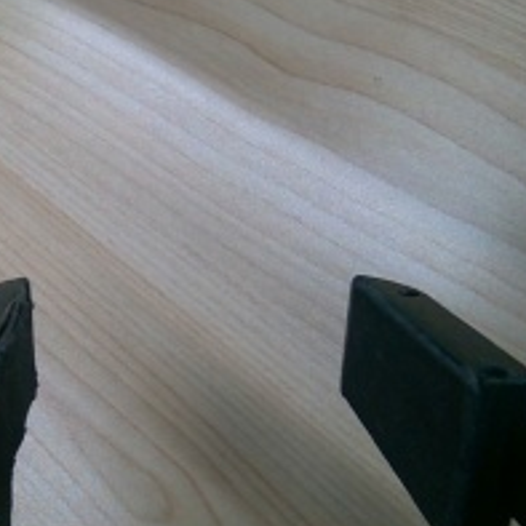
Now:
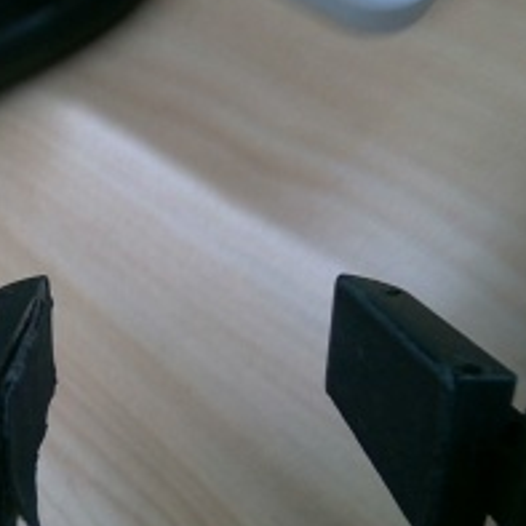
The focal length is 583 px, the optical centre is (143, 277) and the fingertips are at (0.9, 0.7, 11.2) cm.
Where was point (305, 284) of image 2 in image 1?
[338, 204]
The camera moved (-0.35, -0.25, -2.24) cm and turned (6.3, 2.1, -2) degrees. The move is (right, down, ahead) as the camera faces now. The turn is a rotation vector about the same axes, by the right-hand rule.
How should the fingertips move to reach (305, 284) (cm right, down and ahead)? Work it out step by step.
Same point in image 1: (338, 204)
Lens distortion: small
With the camera's turn undone = (338, 204) rotated by (-6.3, -2.1, 2) degrees = (315, 275)
Disparity in x = 315 − 305 = 10 px
Pixels from centre = 315 − 143 = 172 px
Depth = (focal length × move right − pixels from centre × move ahead) / disparity = (583 × (-0.35) − 172 × (-2.24)) / 10 = (-204.05 − (-385.28)) / 10 = 181.23 / 10 = 18.1 cm
Right of the camera = (x − centre x) × depth / focal length = (305 − 143) × 18.1 / 583 = 5.0 cm
Down from the camera = (y − centre y) × depth / focal length = (284 − 277) × 18.1 / 583 = 0.2 cm
From the fingertips = (right, down, depth) − fingertips = (5.0, 0.2, 18.1) − (0.9, 0.7, 11.2) = (4.1, -0.5, 6.9) cm
Between the fingers? no
